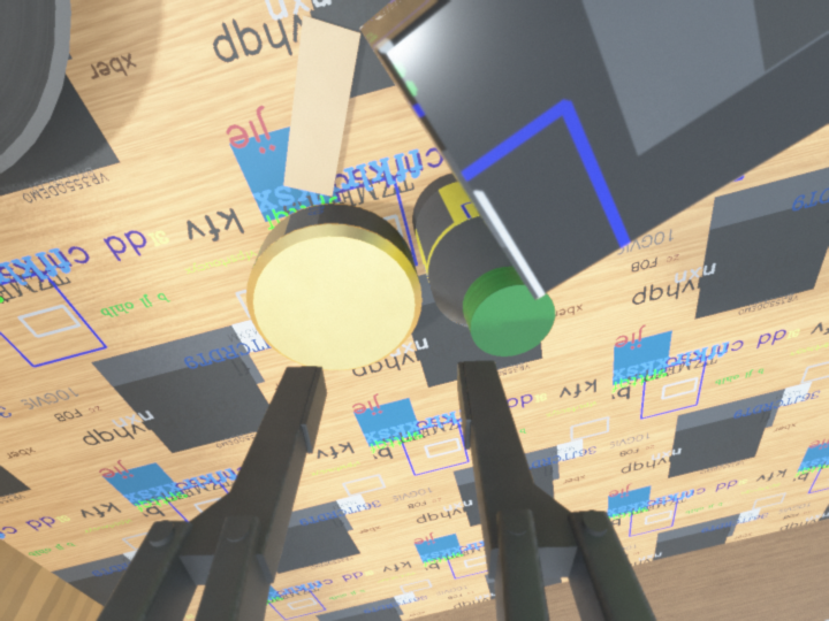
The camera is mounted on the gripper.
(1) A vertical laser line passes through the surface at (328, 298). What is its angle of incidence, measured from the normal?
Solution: 0°.
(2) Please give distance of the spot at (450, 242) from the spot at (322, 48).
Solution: 3.8 in.
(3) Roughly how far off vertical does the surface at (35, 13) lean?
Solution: 58°.
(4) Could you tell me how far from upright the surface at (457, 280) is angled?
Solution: 30°.
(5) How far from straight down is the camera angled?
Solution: 34°.
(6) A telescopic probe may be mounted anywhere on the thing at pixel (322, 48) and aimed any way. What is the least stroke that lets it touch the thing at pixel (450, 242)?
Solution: 1.6 in.
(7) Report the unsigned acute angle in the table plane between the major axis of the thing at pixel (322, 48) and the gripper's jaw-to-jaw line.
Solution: 73°.
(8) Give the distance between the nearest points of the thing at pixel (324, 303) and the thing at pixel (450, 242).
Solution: 0.2 in.
